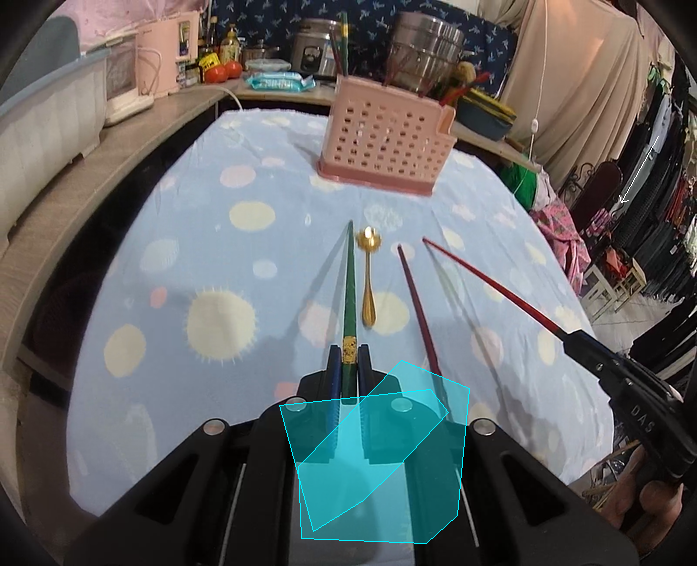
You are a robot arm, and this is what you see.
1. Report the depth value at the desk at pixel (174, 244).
9.2 in
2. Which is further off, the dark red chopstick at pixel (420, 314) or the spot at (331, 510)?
the dark red chopstick at pixel (420, 314)
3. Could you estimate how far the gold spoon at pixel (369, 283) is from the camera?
10.3 in
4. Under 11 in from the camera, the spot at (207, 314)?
yep
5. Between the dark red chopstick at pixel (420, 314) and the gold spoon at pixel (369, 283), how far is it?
2.3 in
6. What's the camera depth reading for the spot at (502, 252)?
14.0 in
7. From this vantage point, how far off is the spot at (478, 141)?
27.9 in
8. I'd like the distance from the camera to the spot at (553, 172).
42.0 in
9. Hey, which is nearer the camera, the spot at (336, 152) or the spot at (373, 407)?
the spot at (373, 407)
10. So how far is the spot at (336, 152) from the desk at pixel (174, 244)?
9.2 in
